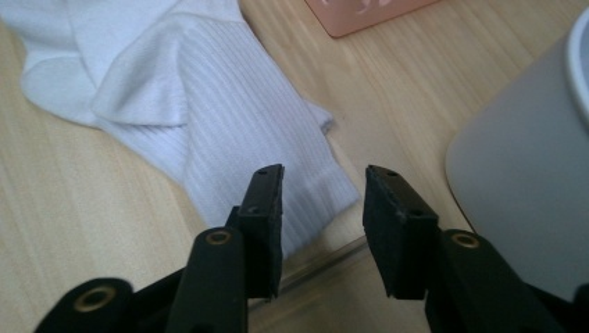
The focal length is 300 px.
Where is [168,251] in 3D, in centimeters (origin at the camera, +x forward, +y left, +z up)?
(13.2, 5.5, -3.8)

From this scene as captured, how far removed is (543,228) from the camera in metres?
0.106

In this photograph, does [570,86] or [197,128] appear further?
[197,128]

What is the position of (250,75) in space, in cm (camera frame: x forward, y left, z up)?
(15.0, 2.2, 4.5)

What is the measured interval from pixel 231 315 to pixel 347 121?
127mm

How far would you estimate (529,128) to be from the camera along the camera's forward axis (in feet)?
0.327

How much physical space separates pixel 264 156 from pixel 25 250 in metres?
0.110

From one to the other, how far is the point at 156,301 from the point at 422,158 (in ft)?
0.445

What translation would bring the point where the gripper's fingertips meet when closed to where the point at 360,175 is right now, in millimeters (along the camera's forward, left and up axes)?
(37, -24, 2)

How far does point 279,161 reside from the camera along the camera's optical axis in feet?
0.453

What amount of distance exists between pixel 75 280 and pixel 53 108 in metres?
0.086

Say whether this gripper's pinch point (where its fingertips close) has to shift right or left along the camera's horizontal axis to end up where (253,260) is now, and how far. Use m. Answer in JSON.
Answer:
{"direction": "left", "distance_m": 0.019}

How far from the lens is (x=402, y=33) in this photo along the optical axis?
18.0 cm

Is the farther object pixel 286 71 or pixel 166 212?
pixel 286 71

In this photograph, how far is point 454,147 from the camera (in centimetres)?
14.4

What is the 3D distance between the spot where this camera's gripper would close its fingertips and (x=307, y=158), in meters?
0.034

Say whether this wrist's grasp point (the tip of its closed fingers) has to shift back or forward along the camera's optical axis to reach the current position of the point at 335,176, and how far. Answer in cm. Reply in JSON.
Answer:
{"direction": "forward", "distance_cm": 3.5}

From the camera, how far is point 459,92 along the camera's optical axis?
0.554ft

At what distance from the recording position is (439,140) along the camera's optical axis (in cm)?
15.8

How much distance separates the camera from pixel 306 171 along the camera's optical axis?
0.143m

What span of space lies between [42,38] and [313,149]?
154mm

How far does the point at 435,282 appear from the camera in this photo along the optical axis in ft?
0.221

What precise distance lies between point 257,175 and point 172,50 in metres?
0.096

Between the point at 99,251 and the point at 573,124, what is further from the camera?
the point at 99,251

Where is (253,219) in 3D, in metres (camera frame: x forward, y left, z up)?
(0.070, 0.009, -0.012)
